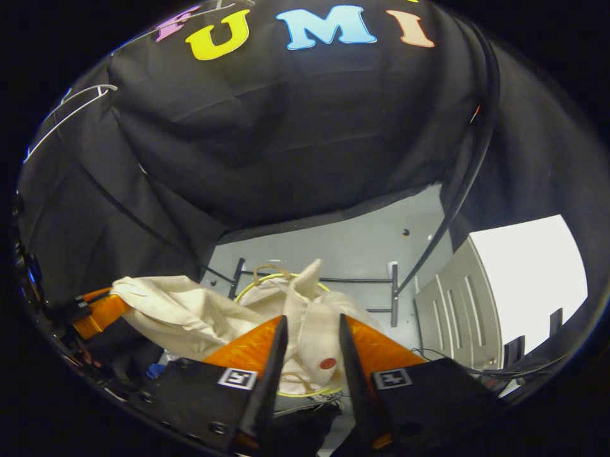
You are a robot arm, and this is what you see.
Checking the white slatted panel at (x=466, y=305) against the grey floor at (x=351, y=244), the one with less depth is the white slatted panel.
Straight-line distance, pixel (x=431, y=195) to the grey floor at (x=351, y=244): 64 cm.
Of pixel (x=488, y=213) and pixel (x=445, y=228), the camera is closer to pixel (x=445, y=228).
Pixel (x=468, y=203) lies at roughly 82 cm from the camera.
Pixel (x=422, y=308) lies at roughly 65 cm from the camera.
